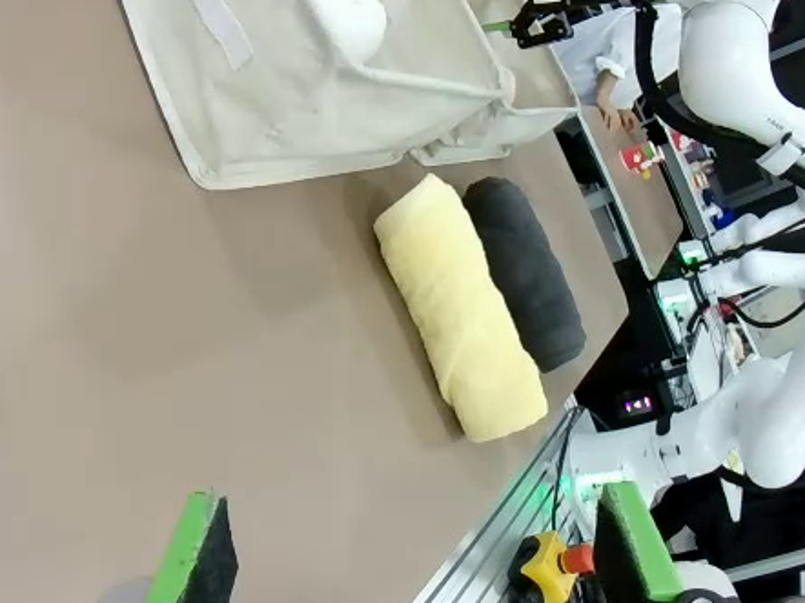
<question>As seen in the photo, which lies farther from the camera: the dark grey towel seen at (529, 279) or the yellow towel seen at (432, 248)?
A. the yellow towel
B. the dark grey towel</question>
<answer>B</answer>
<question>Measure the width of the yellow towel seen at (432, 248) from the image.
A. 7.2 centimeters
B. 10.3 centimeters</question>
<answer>A</answer>
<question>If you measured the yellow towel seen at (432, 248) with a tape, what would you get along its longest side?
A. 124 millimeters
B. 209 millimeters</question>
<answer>B</answer>
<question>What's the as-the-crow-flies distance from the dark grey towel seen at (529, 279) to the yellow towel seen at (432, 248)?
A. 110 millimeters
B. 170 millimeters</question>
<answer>B</answer>
